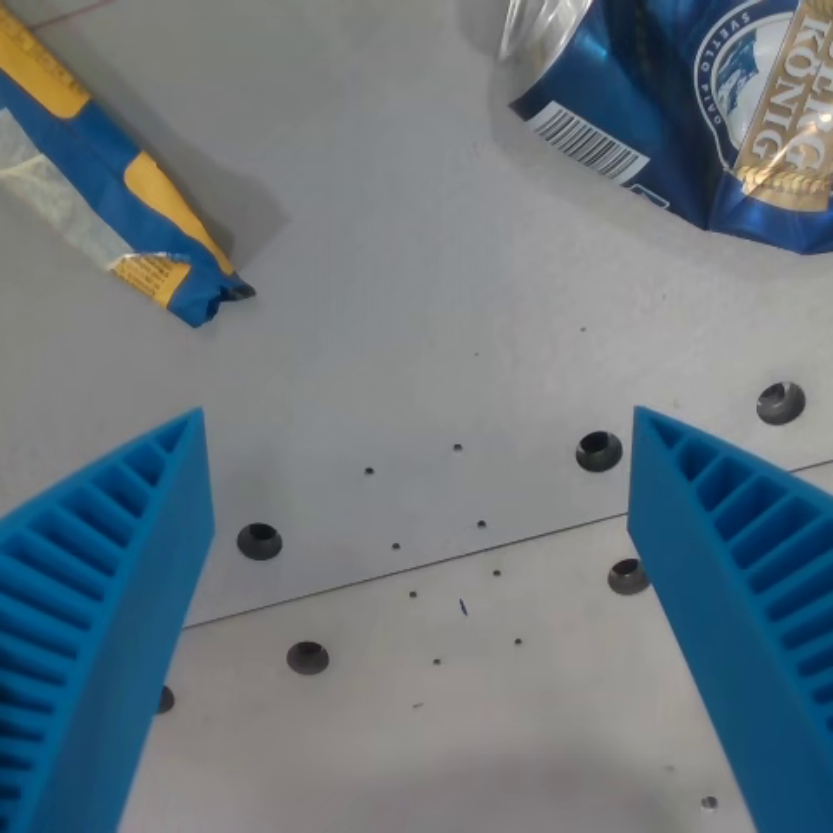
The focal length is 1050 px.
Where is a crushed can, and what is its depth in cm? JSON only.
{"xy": [774, 113], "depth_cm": 32.6}
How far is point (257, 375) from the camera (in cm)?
39.5
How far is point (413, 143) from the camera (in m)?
0.36
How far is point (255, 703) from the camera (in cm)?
46.0
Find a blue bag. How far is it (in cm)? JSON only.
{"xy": [82, 157], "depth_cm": 33.5}
